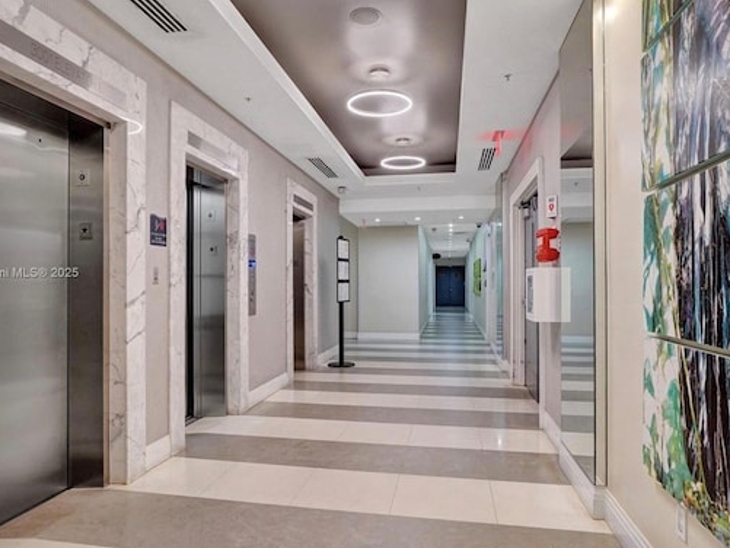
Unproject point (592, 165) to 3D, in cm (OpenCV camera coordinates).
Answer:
(145, -69, 309)

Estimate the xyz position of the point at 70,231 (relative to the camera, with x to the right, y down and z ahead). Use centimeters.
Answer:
(-220, -32, 356)

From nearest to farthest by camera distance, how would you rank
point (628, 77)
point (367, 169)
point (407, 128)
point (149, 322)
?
point (628, 77) → point (149, 322) → point (407, 128) → point (367, 169)

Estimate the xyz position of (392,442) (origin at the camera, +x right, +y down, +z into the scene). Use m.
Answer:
(0.26, 1.57, 4.49)

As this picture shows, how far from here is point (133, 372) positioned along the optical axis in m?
3.59

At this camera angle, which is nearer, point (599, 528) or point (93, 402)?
point (599, 528)

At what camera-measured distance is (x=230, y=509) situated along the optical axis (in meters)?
3.15

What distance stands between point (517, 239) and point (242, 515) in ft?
17.0

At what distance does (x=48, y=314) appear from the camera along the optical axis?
11.2ft

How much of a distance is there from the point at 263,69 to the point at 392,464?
350cm

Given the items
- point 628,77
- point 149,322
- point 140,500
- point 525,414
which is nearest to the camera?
point 628,77

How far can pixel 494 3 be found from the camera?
3155 millimetres

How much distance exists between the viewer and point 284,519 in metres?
3.01

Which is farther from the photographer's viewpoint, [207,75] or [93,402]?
[207,75]

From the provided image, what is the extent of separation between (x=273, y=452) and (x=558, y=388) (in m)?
2.54

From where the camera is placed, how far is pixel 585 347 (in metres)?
3.25

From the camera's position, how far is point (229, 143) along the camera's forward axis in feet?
17.2

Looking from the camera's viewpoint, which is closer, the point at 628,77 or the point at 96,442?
the point at 628,77

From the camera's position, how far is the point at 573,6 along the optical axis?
320cm

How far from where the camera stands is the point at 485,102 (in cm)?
492

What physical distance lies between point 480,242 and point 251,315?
10542 millimetres

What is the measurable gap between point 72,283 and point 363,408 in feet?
11.3

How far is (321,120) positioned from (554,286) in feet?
11.7
